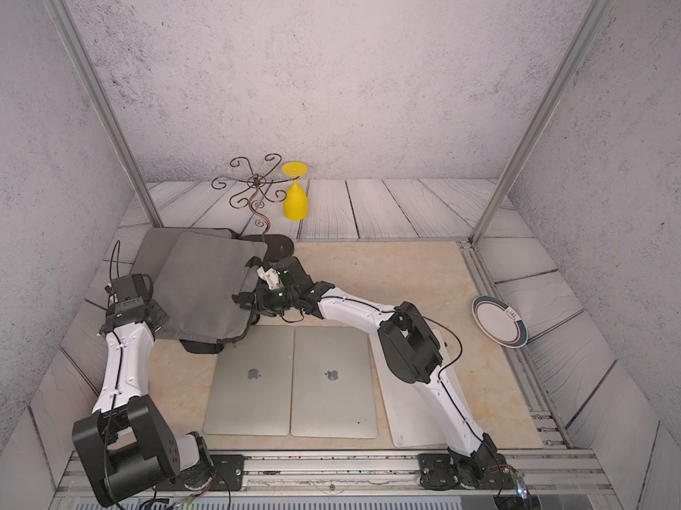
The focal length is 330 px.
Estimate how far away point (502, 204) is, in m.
1.11
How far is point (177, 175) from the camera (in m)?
1.06
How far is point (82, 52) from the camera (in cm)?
78.1
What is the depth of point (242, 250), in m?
1.08
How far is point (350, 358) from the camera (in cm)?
92.8
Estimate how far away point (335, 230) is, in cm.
124.3
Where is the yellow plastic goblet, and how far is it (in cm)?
(295, 200), 101.0 cm
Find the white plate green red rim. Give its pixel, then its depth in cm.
(500, 321), 102.2 cm
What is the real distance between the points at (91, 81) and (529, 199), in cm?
125.0
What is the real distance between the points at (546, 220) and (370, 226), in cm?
53.5
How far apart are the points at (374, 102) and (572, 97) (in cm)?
48.9
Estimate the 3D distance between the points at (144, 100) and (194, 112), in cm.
13.0
